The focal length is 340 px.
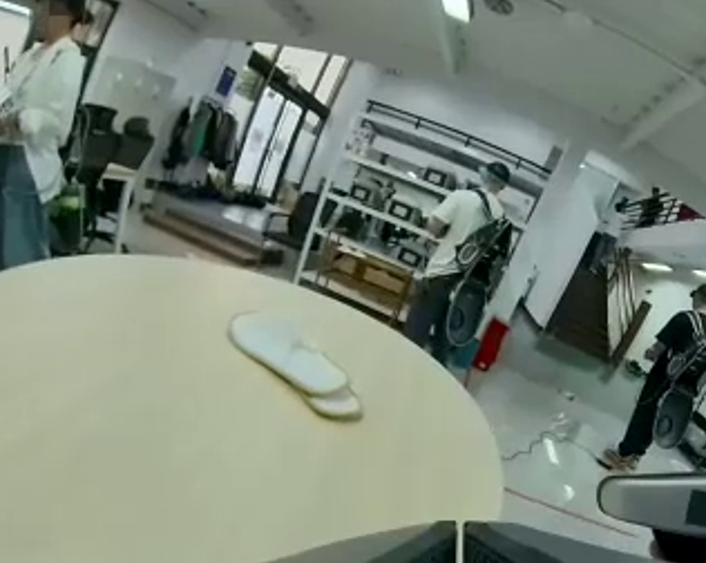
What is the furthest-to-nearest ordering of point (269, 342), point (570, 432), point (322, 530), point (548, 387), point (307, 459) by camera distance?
point (548, 387) → point (570, 432) → point (269, 342) → point (307, 459) → point (322, 530)

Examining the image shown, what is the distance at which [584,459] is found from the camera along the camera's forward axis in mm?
1835

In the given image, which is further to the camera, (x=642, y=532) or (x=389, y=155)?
(x=389, y=155)

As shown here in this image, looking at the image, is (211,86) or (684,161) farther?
(211,86)

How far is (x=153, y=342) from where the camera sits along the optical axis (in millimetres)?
531

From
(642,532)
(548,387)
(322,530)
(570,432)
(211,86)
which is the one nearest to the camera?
(322,530)

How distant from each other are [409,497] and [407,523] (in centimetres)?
4.5

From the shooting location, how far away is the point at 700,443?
2.253 meters

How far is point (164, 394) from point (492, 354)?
3.086 m

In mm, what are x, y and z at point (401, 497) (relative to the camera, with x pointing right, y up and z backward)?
(44, -250, -343)

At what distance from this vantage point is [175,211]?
180.61 inches

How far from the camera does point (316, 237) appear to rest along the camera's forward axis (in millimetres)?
3796

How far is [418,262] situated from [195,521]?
329.9 centimetres

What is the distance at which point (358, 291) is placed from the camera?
3.185m

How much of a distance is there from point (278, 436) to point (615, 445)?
10.499ft

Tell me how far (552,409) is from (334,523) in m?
3.069

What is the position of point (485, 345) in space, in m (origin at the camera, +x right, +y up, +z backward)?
(1.262, -0.593, -3.048)

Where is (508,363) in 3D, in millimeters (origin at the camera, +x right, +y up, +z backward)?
(1734, -896, -3474)

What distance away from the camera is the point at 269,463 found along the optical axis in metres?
0.357

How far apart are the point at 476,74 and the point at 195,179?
4520mm

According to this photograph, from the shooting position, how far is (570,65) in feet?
8.085

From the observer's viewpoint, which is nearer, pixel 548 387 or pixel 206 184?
pixel 548 387

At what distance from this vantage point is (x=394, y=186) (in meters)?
3.567
